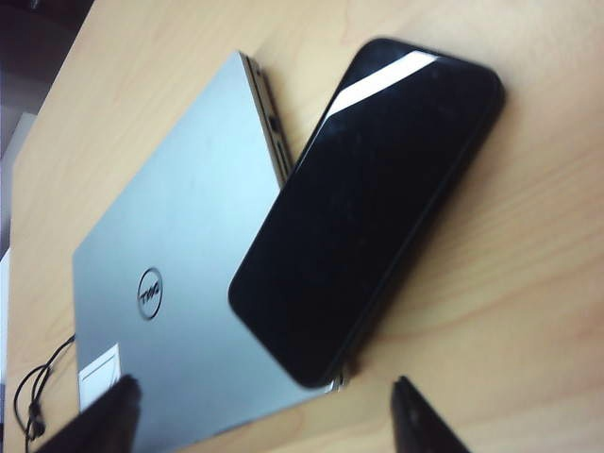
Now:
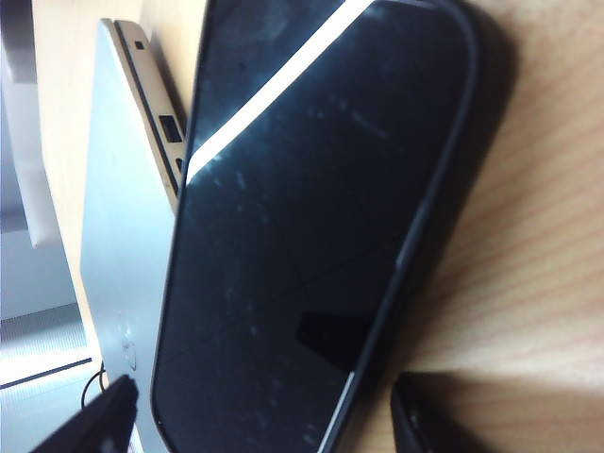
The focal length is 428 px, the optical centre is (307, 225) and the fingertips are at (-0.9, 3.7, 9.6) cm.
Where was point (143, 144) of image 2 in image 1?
[259, 129]
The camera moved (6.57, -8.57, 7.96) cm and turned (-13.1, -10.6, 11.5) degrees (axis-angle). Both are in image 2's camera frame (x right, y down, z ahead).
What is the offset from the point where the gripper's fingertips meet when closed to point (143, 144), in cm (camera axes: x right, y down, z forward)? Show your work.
Same point in image 1: (259, 129)
Lens distortion: small
Corrected for the turn = (259, 129) rotated by (13.1, 10.6, -11.5) degrees = (308, 25)
Disparity in x = 308 − 143 = 165 px
Pixels from centre = 308 − 307 = 1 px
Depth = (focal length × move right − pixels from centre × move ahead) ÷ disparity = (428 × 6.57 − 1 × 7.96) ÷ 165 = (2811.96 − 7.96) ÷ 165 = 2804 ÷ 165 = 17.0 cm
Right of the camera = (x − centre x) × depth ÷ focal length = (143 − 307) × 17.0 ÷ 428 = -6.5 cm
Down from the camera = (y − centre y) × depth ÷ focal length = (144 − 225) × 17.0 ÷ 428 = -3.2 cm
Offset = (right, down, depth) − fingertips = (-6.5, -3.2, 17.0) − (-0.9, 3.7, 9.6) = (-5.6, -6.9, 7.4) cm
Between the fingers? no
